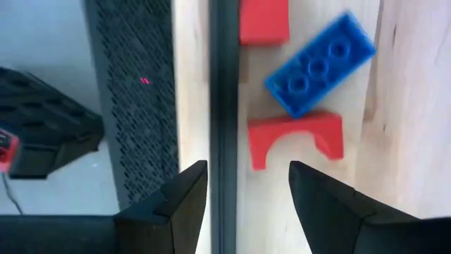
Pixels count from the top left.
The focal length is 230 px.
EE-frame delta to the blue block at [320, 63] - Right 0.050 metres / up 0.045 metres / forward 0.057 metres.
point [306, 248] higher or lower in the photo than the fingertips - Lower.
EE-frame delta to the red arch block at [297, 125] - Right 0.035 metres / up 0.007 metres / forward 0.043 metres.
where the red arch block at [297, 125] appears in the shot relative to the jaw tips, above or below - Above.
